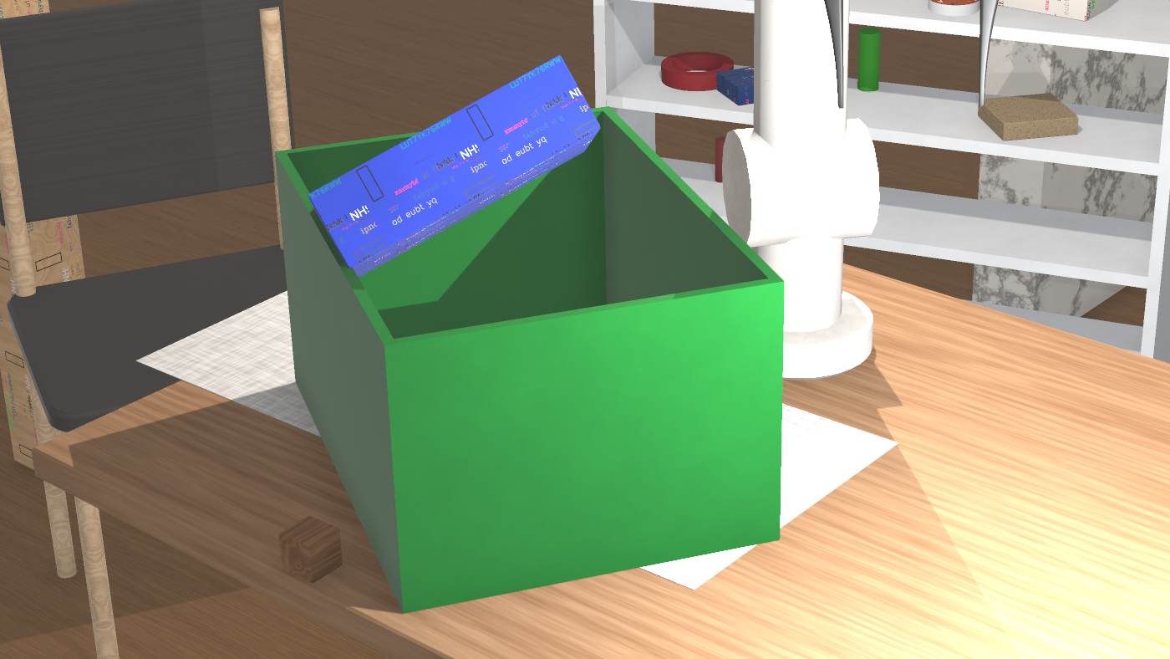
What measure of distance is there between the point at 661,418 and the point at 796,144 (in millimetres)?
361

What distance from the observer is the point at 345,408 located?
1.73 meters

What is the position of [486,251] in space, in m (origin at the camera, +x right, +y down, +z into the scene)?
(-0.088, -0.070, 1.965)

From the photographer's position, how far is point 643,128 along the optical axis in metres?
3.31

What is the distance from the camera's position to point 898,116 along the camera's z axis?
3045 millimetres

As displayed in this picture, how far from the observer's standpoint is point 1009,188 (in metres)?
3.77

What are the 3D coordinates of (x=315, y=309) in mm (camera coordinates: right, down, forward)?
(-220, -17, 1795)

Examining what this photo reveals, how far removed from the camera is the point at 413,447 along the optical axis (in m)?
1.57

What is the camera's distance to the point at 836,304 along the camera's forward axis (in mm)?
1965

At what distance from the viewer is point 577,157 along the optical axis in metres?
1.96

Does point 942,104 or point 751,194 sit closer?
point 751,194

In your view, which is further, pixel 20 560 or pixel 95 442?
pixel 20 560

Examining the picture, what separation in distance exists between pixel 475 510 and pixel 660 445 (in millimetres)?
146

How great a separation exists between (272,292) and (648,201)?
51.14 inches

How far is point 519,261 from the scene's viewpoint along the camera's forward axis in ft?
6.49

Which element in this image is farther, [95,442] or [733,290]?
[95,442]
